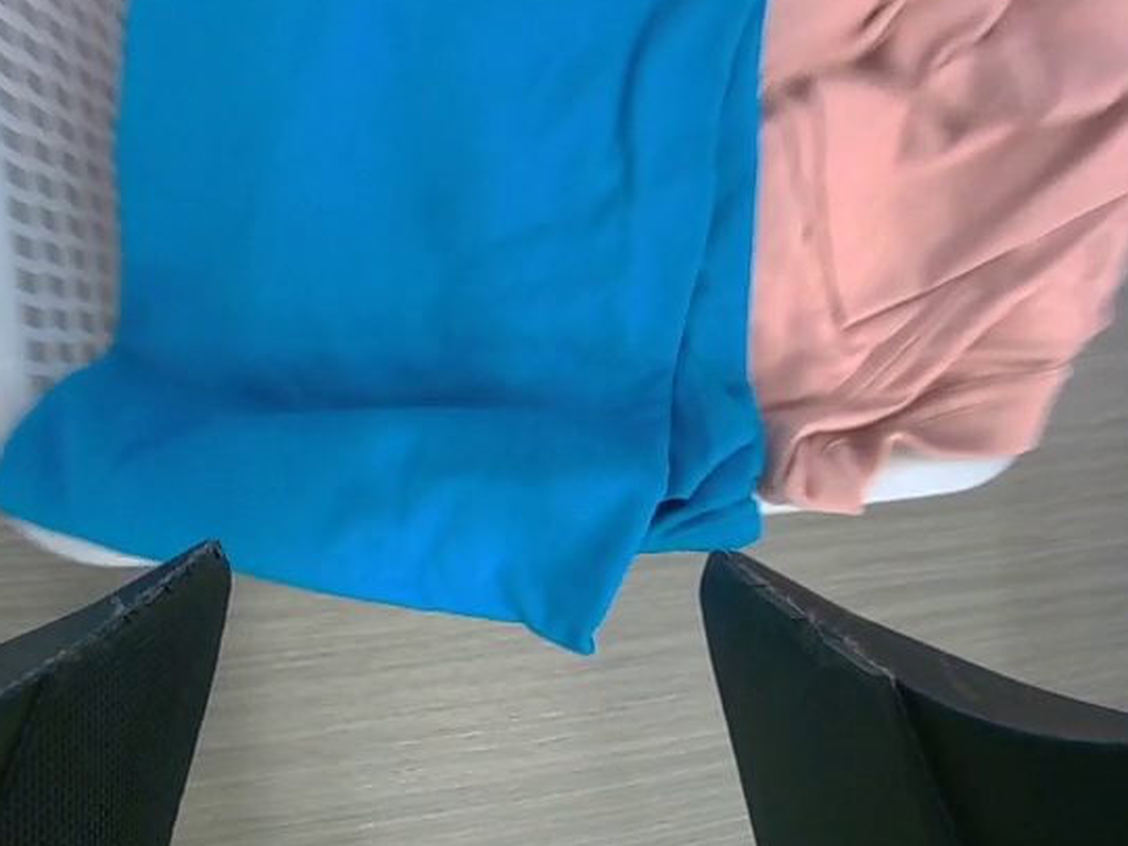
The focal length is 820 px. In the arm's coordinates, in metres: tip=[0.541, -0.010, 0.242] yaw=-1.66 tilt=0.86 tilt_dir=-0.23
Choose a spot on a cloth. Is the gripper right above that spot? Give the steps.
Cloth: at (427, 360)
Spot straight below the gripper: (425, 512)
Offset right in the image ≈ 0.004 m
Offset up in the image ≈ 0.046 m
Image right, in the arm's axes = (cos(yaw), sin(yaw)) = (cos(-1.66), sin(-1.66)) = (-0.089, -0.996)
Image up, in the arm's axes = (-sin(yaw), cos(yaw)) = (0.996, -0.089)
Move = offset right × image right + offset up × image up = 0.004 × (-0.089, -0.996) + 0.046 × (0.996, -0.089) = (0.045, -0.008) m
New position = tip + move = (0.541, -0.010) + (0.045, -0.008) = (0.586, -0.018) m
Distance to move = √(0.045² + (-0.008)²) = 0.046 m
Lined up (within 0.02 m)? 0.046 ≥ 0.02, so no
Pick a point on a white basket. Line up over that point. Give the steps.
White basket: at (9, 34)
Spot straight below the gripper: (425, 512)
Offset right in the image ≈ -0.117 m
Offset up in the image ≈ 0.136 m
Image right, in the arm's axes = (cos(yaw), sin(yaw)) = (cos(-1.66), sin(-1.66)) = (-0.089, -0.996)
Image up, in the arm's axes = (-sin(yaw), cos(yaw)) = (0.996, -0.089)
Move = offset right × image right + offset up × image up = -0.117 × (-0.089, -0.996) + 0.136 × (0.996, -0.089) = (0.146, 0.104) m
New position = tip + move = (0.541, -0.010) + (0.146, 0.104) = (0.687, 0.094) m
Distance to move = √(0.146² + 0.104²) = 0.179 m
Lined up to begin with (within 0.02 m)? 0.179 ≥ 0.02, so no
